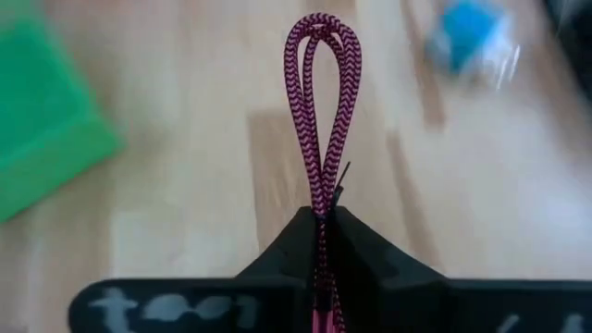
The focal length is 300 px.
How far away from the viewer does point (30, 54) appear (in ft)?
0.70

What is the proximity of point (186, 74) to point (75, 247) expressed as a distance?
0.13m

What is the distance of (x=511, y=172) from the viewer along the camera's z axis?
20.2 centimetres

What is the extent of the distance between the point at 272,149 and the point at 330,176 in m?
0.11

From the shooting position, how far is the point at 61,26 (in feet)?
0.74

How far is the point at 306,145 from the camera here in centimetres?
10.0

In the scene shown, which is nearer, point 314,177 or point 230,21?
point 314,177

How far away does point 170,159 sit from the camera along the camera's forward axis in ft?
0.65

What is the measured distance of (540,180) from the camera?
20.1 cm

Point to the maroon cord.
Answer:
(323, 102)

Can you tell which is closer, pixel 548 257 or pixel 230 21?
pixel 548 257

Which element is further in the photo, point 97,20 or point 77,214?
point 97,20

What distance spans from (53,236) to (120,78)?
114 mm

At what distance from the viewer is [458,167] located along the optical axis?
20.2 centimetres

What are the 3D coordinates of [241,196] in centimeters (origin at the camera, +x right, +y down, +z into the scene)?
(-3.6, 1.7, 19.2)

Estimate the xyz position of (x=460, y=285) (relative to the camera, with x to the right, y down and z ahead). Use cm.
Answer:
(1.9, 1.4, 3.6)

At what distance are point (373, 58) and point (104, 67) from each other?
199mm

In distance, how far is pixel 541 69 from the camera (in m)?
0.23
